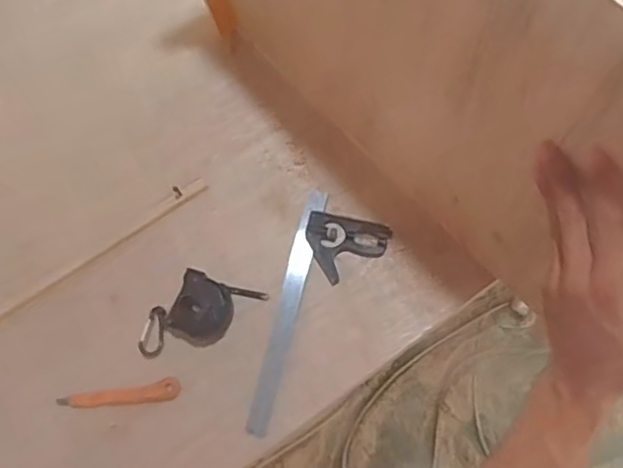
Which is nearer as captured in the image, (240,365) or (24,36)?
(240,365)

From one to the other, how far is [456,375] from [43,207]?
3.380 ft

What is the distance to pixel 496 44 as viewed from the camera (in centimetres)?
37.8

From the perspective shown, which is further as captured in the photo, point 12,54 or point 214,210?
point 12,54

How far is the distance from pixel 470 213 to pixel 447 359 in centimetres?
90.2

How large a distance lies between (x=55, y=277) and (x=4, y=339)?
94 mm

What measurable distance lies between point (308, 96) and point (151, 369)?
409 mm

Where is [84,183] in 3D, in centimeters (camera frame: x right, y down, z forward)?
(-30.5, -6.8, 79.8)

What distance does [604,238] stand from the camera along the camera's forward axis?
0.373 m

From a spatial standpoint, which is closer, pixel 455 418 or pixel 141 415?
pixel 141 415

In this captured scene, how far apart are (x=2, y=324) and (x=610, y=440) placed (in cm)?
130.7

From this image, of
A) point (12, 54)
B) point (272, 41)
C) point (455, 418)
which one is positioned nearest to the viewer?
point (272, 41)

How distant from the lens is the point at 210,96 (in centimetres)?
80.7

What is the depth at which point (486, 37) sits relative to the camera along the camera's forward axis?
1.260ft

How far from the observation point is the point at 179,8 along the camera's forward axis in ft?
2.848

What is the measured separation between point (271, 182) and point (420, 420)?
0.886 meters

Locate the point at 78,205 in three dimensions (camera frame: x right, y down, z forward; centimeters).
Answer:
(-30.9, -3.8, 78.9)

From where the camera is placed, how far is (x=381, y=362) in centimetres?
68.7

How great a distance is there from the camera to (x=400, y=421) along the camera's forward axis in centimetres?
140.2

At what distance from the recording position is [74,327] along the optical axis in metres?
0.727

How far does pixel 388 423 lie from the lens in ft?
4.588

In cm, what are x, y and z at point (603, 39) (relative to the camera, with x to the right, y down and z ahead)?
(15.8, -10.5, 30.2)

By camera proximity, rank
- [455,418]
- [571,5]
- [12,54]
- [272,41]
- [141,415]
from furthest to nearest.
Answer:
[455,418] → [12,54] → [272,41] → [141,415] → [571,5]
